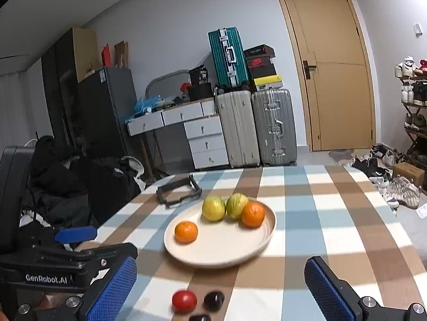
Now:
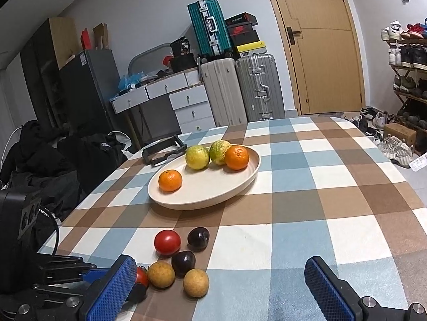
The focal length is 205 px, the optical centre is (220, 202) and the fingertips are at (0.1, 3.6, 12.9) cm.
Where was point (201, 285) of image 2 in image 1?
out of view
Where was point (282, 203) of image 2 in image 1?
[294, 268]
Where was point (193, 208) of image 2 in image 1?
[209, 267]
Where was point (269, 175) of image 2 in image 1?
[283, 235]
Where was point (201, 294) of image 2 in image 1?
out of view
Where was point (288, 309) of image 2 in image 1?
out of view
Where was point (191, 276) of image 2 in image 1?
out of view
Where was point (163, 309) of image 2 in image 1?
out of view
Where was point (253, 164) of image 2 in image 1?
[268, 222]
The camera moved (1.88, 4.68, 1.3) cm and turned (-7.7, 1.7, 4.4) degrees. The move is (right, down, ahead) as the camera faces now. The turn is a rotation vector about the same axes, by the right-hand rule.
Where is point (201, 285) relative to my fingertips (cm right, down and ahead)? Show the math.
Match in image 1: out of view, so can't triangulate
Estimated depth ≈ 16.9 cm
Right of the camera ≈ -1.7 cm
Down from the camera ≈ 7.3 cm
From the fingertips = (right, down, depth) − fingertips = (-1.7, 7.3, 16.9) − (0.1, 3.6, 12.9) = (-1.8, 3.7, 4.0) cm
Between the fingers? no
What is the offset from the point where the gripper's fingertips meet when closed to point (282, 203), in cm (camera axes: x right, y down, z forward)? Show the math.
Match in image 1: (294, 268)
Lens distortion: too large to triangulate
Estimated depth ≈ 26.1 cm
Right of the camera ≈ 8.1 cm
Down from the camera ≈ 0.2 cm
From the fingertips = (right, down, depth) − fingertips = (8.1, 0.2, 26.1) − (0.1, 3.6, 12.9) = (8.0, -3.4, 13.2) cm
Between the fingers? no
